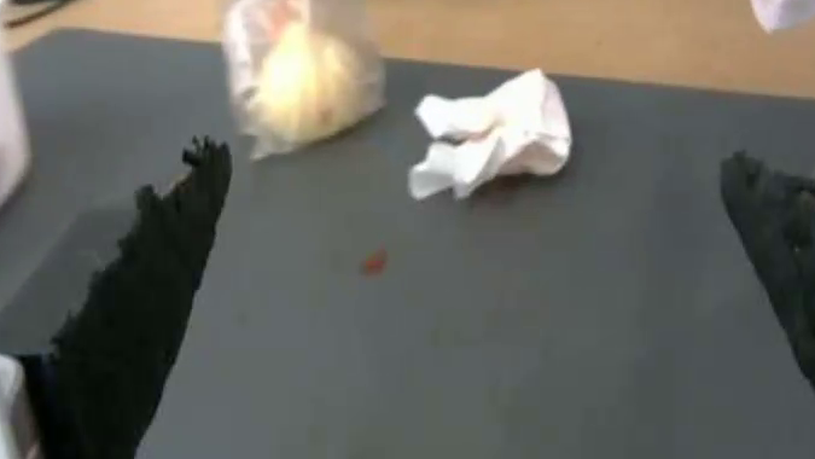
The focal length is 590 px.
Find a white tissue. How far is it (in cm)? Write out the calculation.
Pixel: (506, 132)
Opposite edges: (428, 151), (566, 117)
Apparent size = √((566 - 428)² + (151 - 117)²) = 142 px
Physical size ≈ 8.5 cm
Distance from the camera = focal length · physical size / apparent size = 590 · 8.5 / 142 = 35.3 cm
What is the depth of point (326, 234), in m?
0.32
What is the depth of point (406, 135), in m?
0.39
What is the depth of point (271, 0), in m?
0.37
